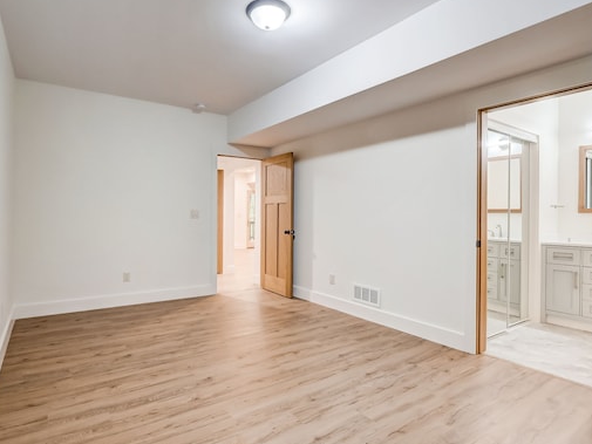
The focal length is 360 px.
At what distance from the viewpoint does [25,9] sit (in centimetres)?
248

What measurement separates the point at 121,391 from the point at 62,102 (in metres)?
3.46

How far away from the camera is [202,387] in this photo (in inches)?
97.8

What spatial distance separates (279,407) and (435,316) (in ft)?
6.29

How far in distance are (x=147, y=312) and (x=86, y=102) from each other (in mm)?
2668

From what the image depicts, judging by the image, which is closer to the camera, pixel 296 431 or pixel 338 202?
pixel 296 431

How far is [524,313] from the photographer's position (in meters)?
4.43

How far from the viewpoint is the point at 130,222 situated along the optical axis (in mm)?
4595

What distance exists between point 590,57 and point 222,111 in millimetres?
4042

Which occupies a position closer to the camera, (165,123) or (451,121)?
(451,121)

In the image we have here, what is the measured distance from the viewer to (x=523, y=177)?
443 cm

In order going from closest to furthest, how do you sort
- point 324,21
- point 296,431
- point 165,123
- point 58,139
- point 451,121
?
point 296,431, point 324,21, point 451,121, point 58,139, point 165,123

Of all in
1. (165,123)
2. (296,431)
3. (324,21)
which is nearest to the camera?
(296,431)

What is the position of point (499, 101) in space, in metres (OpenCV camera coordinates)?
(1.65, -0.99, 3.06)

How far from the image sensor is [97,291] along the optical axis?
14.4 ft

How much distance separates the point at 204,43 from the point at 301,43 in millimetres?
842

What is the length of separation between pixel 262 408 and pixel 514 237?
3.71 meters

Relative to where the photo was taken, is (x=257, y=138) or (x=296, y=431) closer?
(x=296, y=431)

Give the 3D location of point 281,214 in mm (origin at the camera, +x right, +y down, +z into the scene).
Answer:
(-219, -108, 5383)

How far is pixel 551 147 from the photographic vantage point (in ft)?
15.0

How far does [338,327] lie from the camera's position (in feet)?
12.8

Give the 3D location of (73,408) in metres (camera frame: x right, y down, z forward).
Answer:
(-1.36, 1.14, 2.15)

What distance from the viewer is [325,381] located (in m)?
2.64
